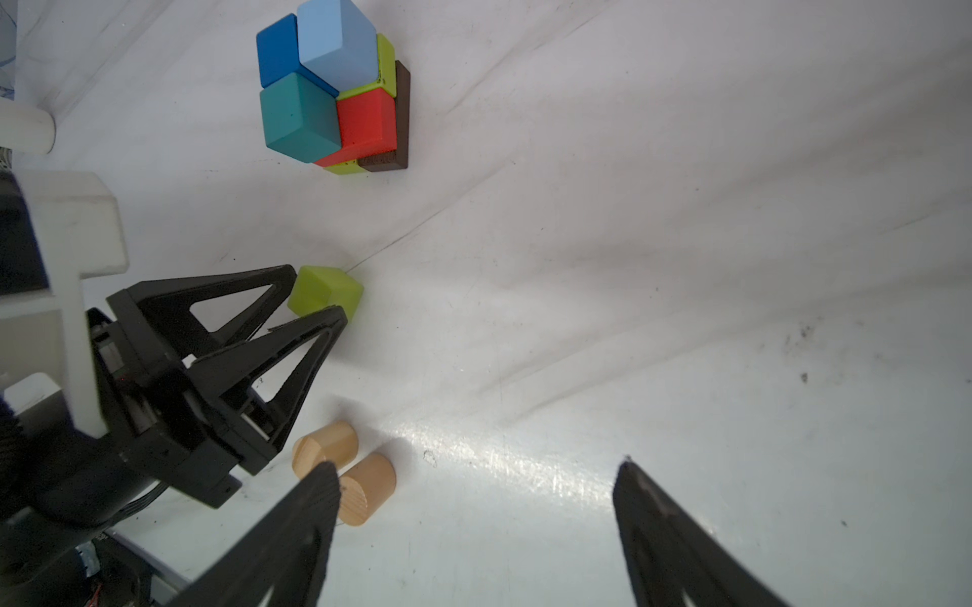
Estimate the position of the tower with respect to the gripper's fingertips: three numbers x, y, z in meters, camera axes x right, y down, z forward. Answer: -0.082, -0.162, 0.110
